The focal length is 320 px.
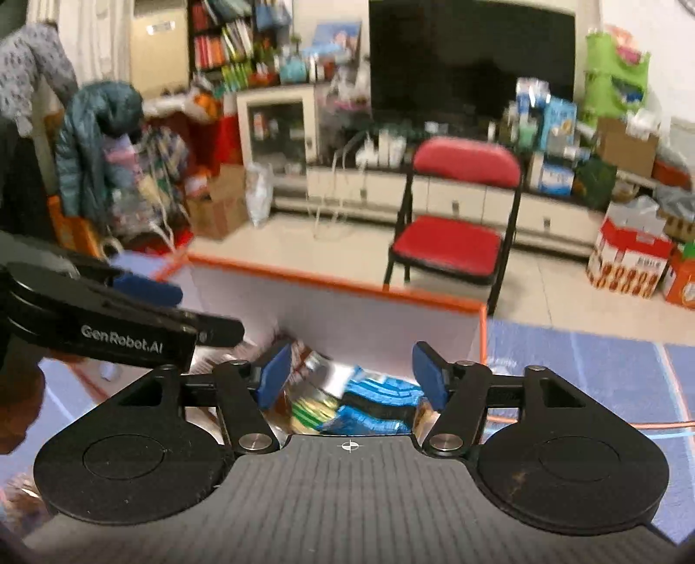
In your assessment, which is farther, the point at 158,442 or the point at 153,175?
the point at 153,175

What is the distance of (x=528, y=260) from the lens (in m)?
1.253

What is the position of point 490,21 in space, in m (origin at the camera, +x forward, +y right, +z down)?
(1.064, 0.626, -1.157)

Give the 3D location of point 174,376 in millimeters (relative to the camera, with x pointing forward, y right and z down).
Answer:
(78, -51, 29)

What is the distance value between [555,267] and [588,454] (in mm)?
1413

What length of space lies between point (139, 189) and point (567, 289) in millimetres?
1802

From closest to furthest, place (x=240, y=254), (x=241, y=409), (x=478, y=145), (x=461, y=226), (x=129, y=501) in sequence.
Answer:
(x=129, y=501)
(x=241, y=409)
(x=478, y=145)
(x=461, y=226)
(x=240, y=254)

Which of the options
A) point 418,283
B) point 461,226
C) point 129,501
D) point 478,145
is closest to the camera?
point 129,501

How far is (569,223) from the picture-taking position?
113.3 centimetres

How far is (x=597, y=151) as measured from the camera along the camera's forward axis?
110.0 centimetres

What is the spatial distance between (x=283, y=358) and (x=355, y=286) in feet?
0.454

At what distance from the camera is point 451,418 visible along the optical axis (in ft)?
0.218

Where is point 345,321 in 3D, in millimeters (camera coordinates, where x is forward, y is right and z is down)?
(268, -8, 41)

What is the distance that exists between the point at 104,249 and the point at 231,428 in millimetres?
1668

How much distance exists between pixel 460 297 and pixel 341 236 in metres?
0.618

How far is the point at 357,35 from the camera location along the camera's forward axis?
1.569 metres

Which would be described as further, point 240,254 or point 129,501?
point 240,254

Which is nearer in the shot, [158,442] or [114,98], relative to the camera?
[158,442]

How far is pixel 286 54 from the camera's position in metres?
1.550

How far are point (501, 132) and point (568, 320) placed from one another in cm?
79.4

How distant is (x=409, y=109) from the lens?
1464mm

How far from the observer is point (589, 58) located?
3.489ft

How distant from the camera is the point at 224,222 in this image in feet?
4.676
